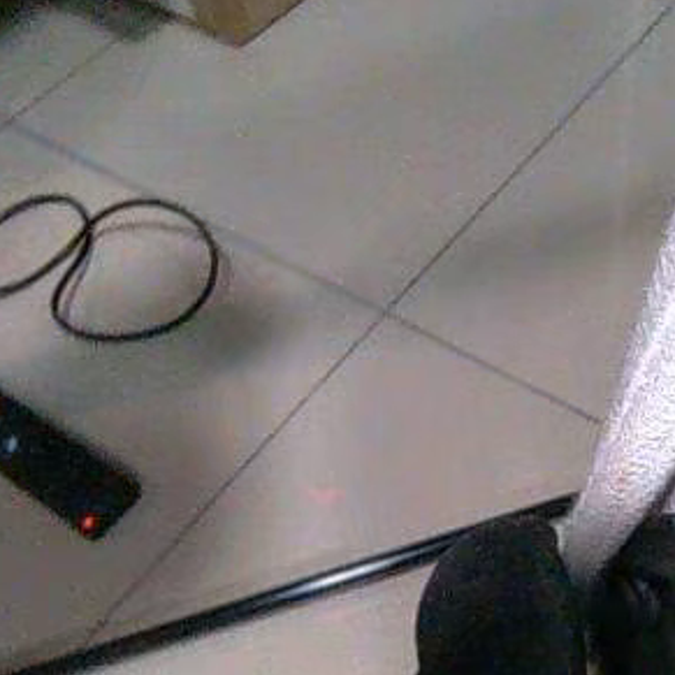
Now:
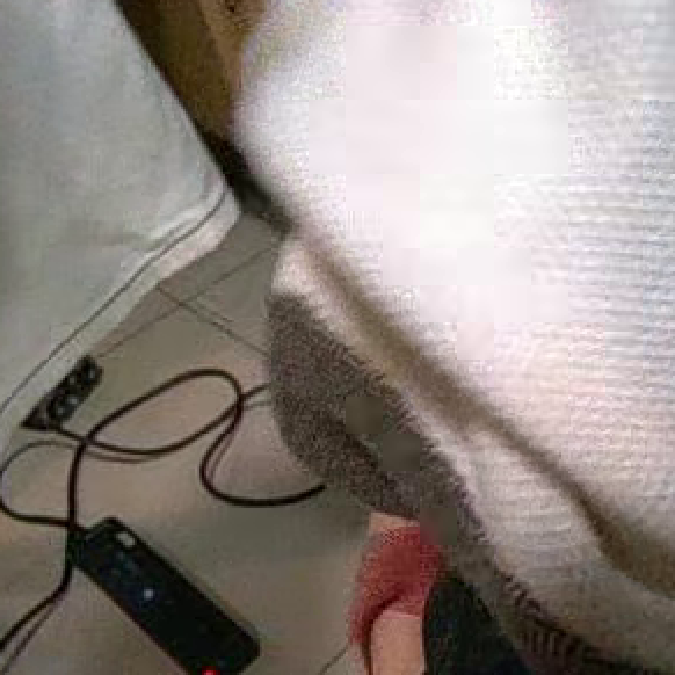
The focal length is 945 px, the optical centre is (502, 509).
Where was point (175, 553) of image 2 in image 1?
[35, 399]
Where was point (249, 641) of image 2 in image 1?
[128, 483]
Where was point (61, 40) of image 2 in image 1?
out of view
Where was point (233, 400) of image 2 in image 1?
[80, 226]
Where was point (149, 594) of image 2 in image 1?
[13, 445]
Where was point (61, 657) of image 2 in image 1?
out of view
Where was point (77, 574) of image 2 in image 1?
out of view
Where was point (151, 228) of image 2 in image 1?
out of view
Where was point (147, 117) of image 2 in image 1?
out of view
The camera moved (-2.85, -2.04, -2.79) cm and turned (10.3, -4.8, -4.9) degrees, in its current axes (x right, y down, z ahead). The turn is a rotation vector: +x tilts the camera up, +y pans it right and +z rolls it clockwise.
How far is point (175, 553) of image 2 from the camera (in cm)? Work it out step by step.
In image 1: (35, 399)
Lens distortion: small
Without the rotation = (35, 399) rotated by (-10.3, 4.8, 4.9) degrees = (136, 536)
Disparity in x = 136 - 175 = -39 px
Pixels from centre = 136 - 502 = -366 px
Depth = (focal length * move right - pixels from centre * move ahead) / disparity = (945 * (-2.85) - (-366) * (-2.79)) / (-39) = (-2693.25 - 1021.14) / (-39) = -3714.39 / (-39) = 95.2 cm
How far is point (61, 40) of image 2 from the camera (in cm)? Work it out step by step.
In image 1: out of view, so can't triangulate
Depth: about 40.5 cm
